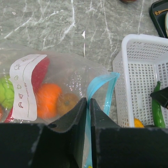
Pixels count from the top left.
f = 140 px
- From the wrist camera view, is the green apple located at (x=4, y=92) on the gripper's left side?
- Yes.
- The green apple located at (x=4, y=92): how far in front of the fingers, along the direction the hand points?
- 6.0 cm.
